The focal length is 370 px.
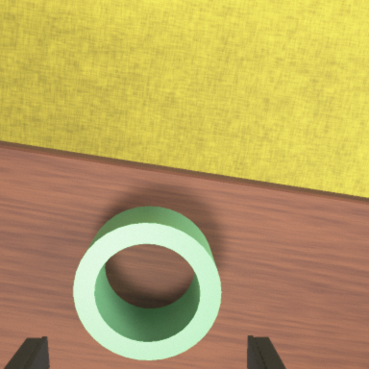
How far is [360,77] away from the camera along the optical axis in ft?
3.420

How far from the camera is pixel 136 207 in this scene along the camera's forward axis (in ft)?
0.990

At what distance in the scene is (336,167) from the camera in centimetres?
108.6

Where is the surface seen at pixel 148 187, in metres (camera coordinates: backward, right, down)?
(-0.301, -0.029, 0.003)

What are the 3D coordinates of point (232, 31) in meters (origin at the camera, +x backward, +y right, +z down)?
(-1.002, 0.128, -0.406)

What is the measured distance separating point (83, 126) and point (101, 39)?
0.780 feet

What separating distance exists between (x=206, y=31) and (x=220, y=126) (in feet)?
0.832

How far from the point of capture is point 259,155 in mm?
1068

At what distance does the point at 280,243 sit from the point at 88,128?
0.819 metres

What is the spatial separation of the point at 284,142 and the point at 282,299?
2.608 feet

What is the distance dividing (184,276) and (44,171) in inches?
5.69

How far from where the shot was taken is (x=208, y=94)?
1.030 m

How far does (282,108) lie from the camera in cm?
104.7

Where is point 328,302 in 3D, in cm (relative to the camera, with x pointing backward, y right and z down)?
(-32.8, 12.2, 10.1)

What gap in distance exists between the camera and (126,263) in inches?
12.30

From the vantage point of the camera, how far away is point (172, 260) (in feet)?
1.030

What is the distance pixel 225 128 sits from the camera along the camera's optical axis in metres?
1.049
